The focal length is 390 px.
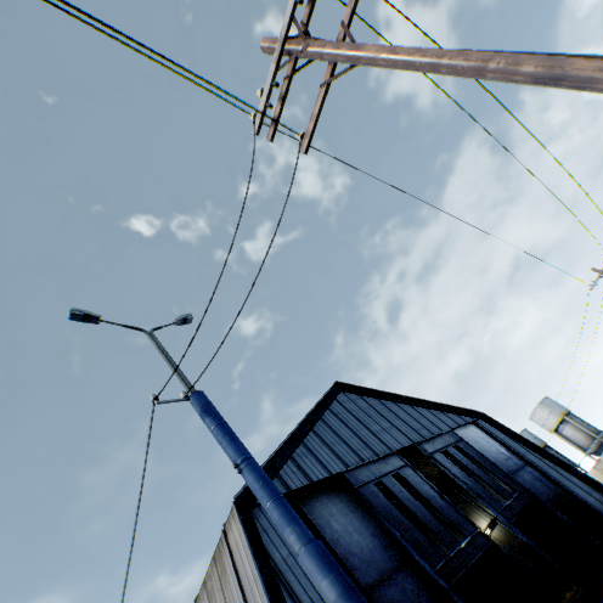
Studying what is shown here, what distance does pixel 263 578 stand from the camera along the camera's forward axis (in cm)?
1150

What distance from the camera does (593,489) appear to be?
81.0ft

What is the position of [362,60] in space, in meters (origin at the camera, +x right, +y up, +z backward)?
(0.73, 2.72, -4.64)

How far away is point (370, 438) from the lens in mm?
21426

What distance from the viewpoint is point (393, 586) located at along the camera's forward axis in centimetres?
1353

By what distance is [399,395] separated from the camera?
27.3 metres

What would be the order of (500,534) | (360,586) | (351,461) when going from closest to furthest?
(360,586) < (351,461) < (500,534)

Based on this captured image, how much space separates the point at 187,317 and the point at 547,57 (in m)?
6.71

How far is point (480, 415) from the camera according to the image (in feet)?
96.1

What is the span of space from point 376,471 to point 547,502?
1174 cm

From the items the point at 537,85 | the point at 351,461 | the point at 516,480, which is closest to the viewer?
the point at 537,85

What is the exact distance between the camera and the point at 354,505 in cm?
1682

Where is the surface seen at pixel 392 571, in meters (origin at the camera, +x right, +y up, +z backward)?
(3.55, -10.59, -14.10)

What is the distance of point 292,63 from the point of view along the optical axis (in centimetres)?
585

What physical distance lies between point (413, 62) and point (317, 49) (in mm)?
1585

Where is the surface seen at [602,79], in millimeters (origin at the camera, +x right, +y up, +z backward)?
(2239, 1624, -2868)

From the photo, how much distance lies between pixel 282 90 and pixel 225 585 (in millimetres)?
15574

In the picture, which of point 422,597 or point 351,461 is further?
point 351,461

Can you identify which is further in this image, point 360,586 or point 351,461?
point 351,461

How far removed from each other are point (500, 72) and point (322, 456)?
1796cm

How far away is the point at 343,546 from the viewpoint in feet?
47.7

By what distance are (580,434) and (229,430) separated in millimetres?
58084

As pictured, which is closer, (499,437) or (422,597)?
(422,597)
